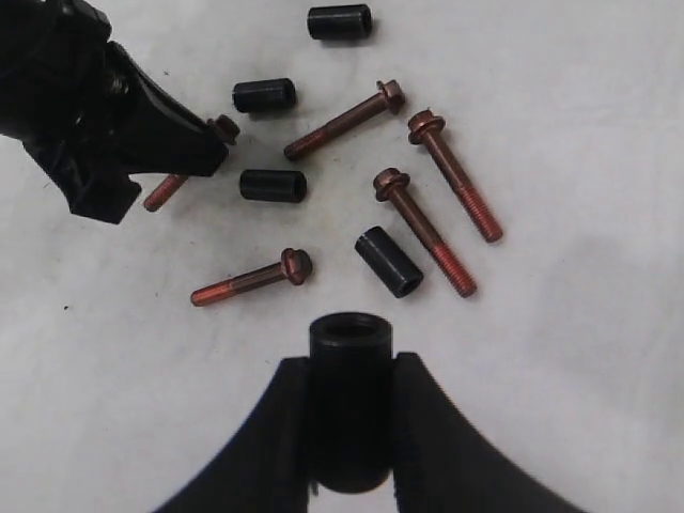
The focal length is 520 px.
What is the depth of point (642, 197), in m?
0.237
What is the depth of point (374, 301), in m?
0.268
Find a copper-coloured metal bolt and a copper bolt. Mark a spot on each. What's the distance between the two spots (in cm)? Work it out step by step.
Copper-coloured metal bolt: at (390, 184), depth ≈ 26.1 cm
Copper bolt: at (390, 98), depth ≈ 27.2 cm
Gap across the image ≈ 4.5 cm
Depth gap = 27.2 - 26.1 = 1.1 cm
Total distance = sqrt(gap across the image^2 + depth gap^2) = sqrt(4.5^2 + 1.1^2) = 4.6 cm
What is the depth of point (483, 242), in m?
0.256
